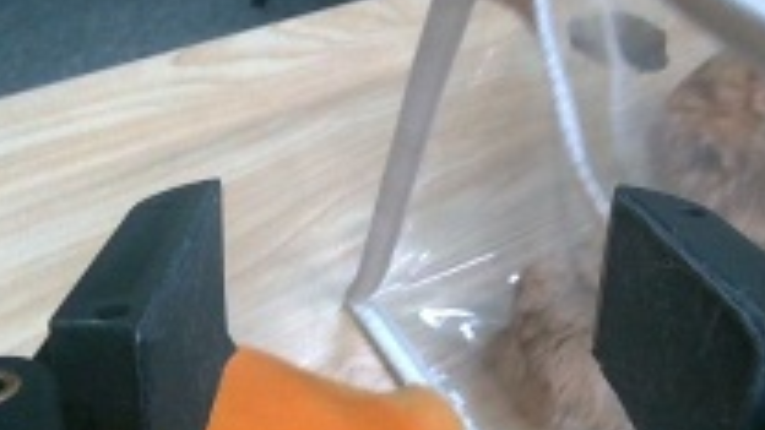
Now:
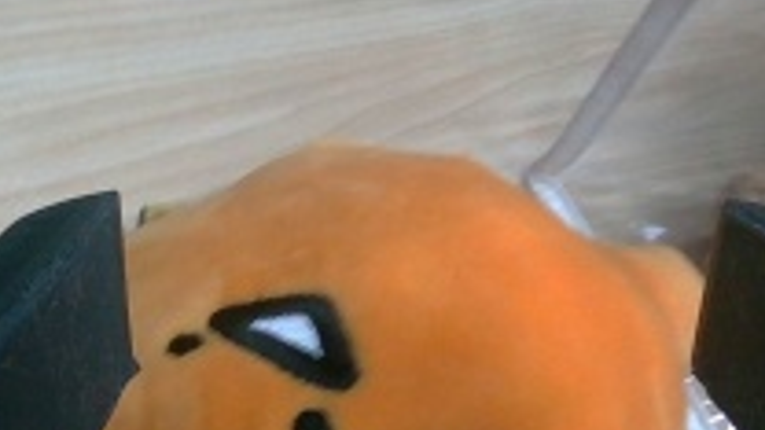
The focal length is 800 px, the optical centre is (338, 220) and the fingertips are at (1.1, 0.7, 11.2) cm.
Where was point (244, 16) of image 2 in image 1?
[67, 199]
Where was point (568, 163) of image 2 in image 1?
[380, 278]
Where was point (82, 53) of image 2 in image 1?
out of view
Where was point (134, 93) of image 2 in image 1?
out of view
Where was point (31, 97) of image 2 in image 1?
out of view
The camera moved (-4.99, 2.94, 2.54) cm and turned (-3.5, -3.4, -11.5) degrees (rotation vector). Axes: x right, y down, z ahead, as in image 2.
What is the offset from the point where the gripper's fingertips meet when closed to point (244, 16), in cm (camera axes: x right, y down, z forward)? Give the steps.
Match in image 1: (67, 199)
Lens distortion: small
Corrected for the turn = (67, 199) rotated by (3.5, 3.4, 11.5) degrees = (132, 103)
Shift in x = 132 - 244 = -112 px
Pixels from centre = 132 - 338 = -206 px
Depth = (focal length * move right - pixels from centre * move ahead) / shift = (800 * (-4.99) - (-206) * 2.54) / (-112) = (-3992 - (-523.24)) / (-112) = -3468.76 / (-112) = 31.0 cm
Right of the camera = (x - centre x) * depth / focal length = (244 - 338) * 31.0 / 800 = -3.6 cm
Down from the camera = (y - centre y) * depth / focal length = (16 - 220) * 31.0 / 800 = -7.9 cm
From the fingertips = (right, down, depth) - fingertips = (-3.6, -7.9, 31.0) - (1.1, 0.7, 11.2) = (-4.7, -8.6, 19.8) cm
Between the fingers? no
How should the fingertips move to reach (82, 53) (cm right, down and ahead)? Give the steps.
Match in image 1: out of view, so can't triangulate
Depth by eye ≈ 27.9 cm
Right of the camera = (x - centre x) * depth / focal length = (82 - 338) * 27.9 / 800 = -8.9 cm
Down from the camera = (y - centre y) * depth / focal length = (53 - 220) * 27.9 / 800 = -5.8 cm
From the fingertips = (right, down, depth) - fingertips = (-8.9, -5.8, 27.9) - (1.1, 0.7, 11.2) = (-10.0, -6.5, 16.7) cm
Between the fingers? no
